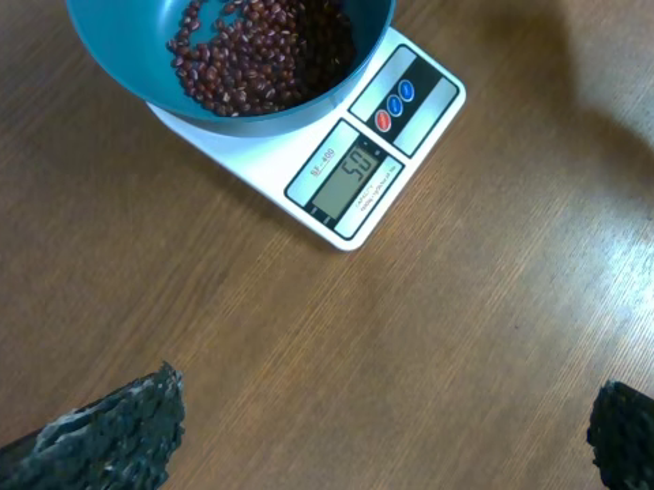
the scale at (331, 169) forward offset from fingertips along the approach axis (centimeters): 22
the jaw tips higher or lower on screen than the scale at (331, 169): lower
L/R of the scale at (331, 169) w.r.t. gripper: left
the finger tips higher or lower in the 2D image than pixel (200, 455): higher
